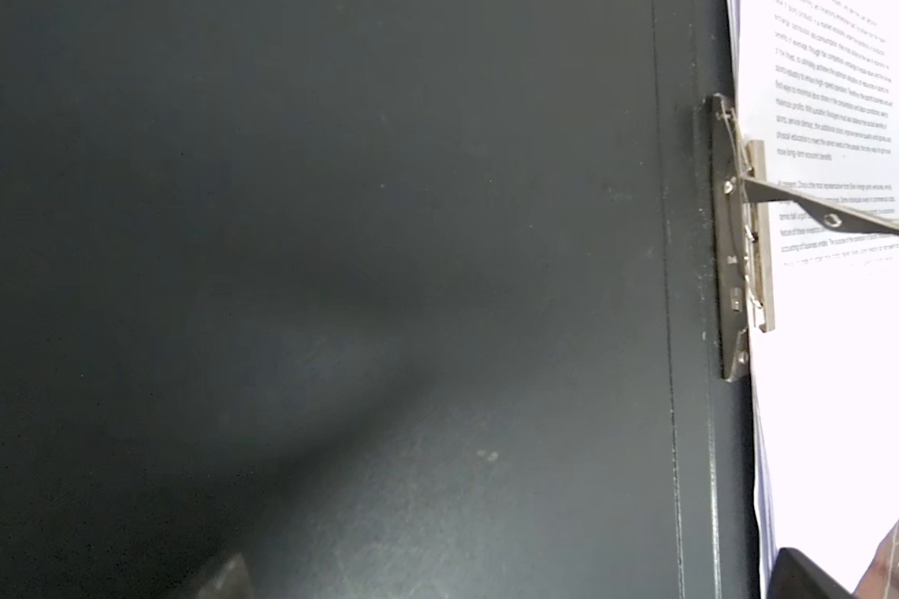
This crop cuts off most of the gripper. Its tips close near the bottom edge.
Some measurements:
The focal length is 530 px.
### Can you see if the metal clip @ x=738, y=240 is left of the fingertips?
nope

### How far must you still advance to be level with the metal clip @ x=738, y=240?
12.2 centimetres

